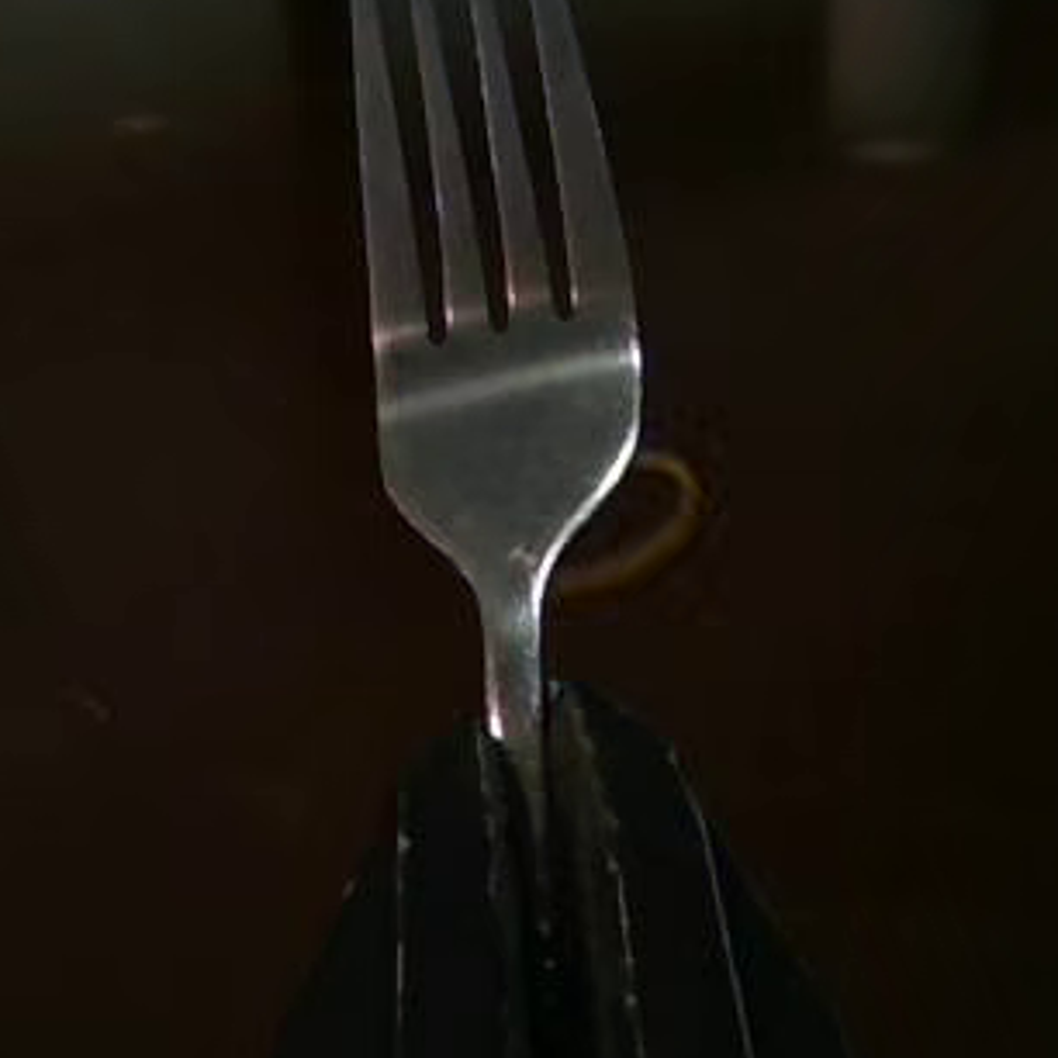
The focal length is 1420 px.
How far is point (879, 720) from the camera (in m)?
0.194
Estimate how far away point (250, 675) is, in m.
0.212
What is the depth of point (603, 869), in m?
0.082
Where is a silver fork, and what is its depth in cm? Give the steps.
Position in the image: (509, 406)
Opposite edges: (378, 379), (637, 360)
Span in the image = √((637 - 378)² + (379 - 360)²) = 260 px
Physical span ≈ 2.2 cm
Distance = focal length × physical span / span in the image = 1420 × 2.2 / 260 = 12.0 cm
